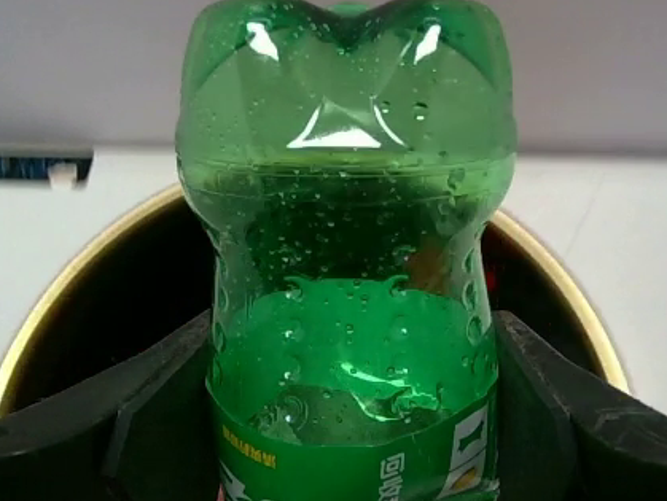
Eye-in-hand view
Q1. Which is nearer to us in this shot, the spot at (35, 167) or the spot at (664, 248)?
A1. the spot at (664, 248)

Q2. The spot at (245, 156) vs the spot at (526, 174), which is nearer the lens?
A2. the spot at (245, 156)

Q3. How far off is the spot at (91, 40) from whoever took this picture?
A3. 46.4 centimetres

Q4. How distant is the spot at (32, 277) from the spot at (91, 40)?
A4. 21.2 centimetres

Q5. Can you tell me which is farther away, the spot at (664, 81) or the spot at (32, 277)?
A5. the spot at (32, 277)

